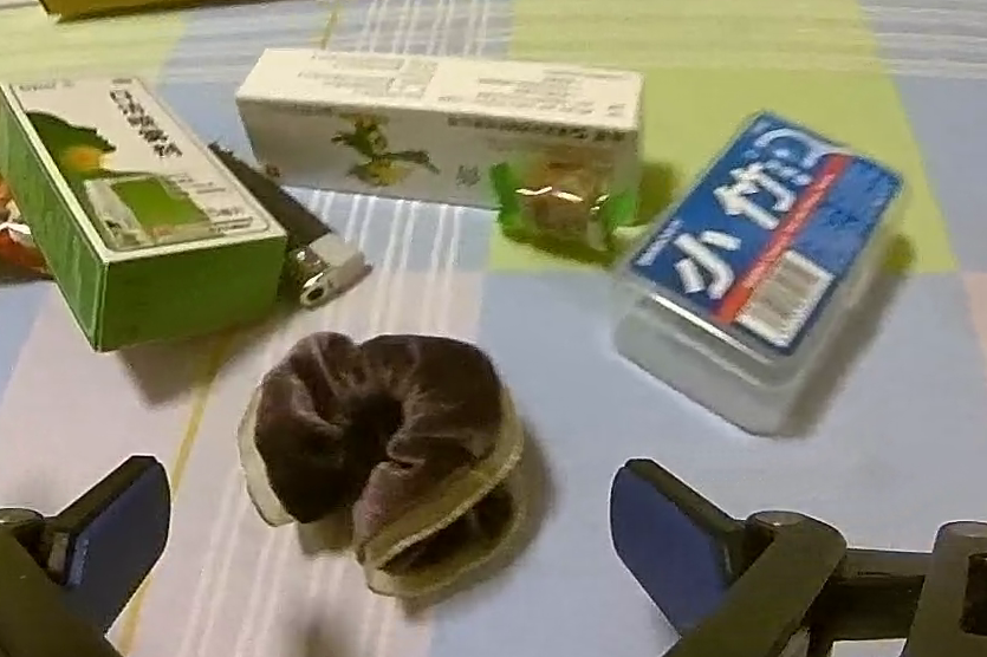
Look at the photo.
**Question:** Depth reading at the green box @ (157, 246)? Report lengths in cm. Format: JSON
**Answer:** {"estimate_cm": 22.6}

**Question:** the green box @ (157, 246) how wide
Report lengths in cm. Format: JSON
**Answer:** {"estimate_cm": 6.0}

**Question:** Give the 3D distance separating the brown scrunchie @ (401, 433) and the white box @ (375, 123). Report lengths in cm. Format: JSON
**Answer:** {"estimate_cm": 10.7}

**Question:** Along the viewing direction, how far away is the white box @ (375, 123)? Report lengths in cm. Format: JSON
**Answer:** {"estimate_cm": 26.4}

